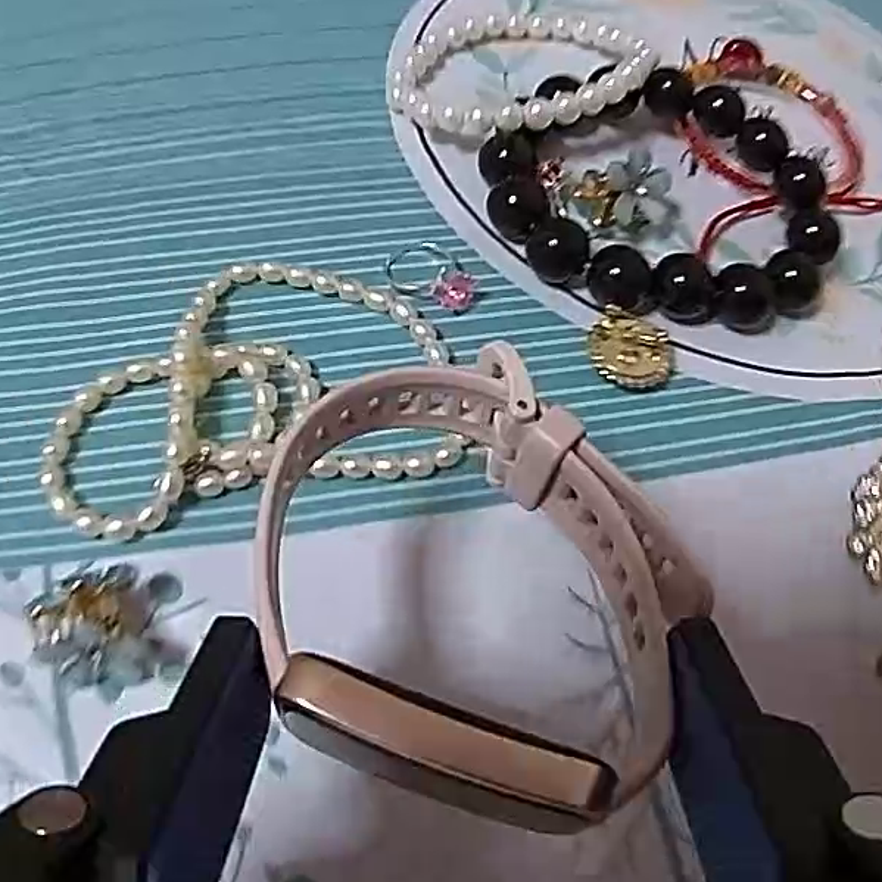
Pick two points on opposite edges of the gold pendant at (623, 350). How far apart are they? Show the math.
Physical span ≈ 2.0 cm
Edge pixels: (589, 330), (669, 377)
Span in pixels = √((669 - 589)² + (377 - 330)²) = 93 px
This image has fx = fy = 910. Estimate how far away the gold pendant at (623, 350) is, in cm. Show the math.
Depth = focal length · physical span / span in pixels = 910 · 2.0 / 93 = 19.6 cm
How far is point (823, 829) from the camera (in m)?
0.073
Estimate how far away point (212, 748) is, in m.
0.092
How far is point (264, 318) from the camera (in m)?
0.196
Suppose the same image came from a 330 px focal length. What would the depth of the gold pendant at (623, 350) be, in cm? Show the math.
Depth = focal length · physical span / span in pixels = 330 · 2.0 / 93 = 7.1 cm
